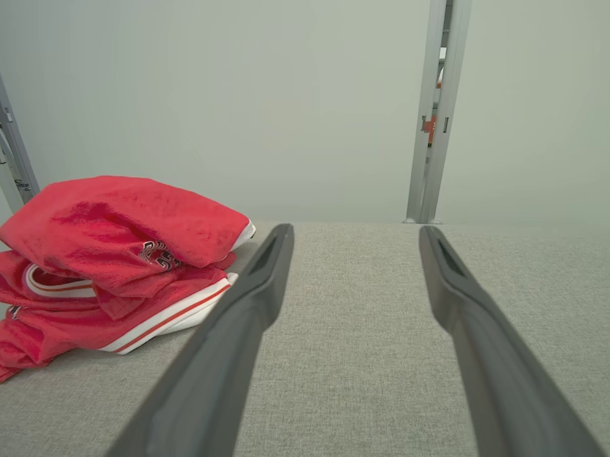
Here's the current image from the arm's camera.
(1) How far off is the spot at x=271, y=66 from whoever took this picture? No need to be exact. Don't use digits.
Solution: sixty-six centimetres
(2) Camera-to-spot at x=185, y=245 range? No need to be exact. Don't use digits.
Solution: twenty-nine centimetres
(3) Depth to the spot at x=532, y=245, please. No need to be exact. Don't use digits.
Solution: forty centimetres
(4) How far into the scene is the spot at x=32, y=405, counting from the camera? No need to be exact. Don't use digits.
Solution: twenty-five centimetres
